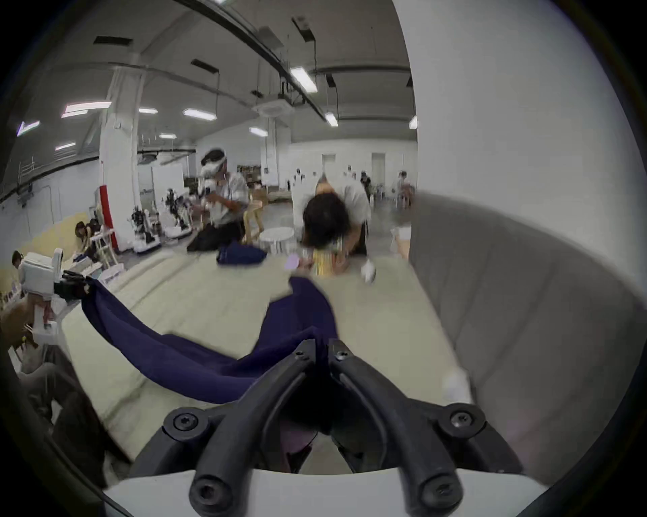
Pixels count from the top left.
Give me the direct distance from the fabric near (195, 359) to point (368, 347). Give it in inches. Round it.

18 inches

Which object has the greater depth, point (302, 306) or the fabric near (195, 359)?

point (302, 306)

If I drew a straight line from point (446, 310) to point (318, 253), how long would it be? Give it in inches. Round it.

23 inches

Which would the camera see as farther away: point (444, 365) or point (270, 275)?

point (270, 275)

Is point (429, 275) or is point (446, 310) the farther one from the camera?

point (429, 275)

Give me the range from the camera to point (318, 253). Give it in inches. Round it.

34 inches

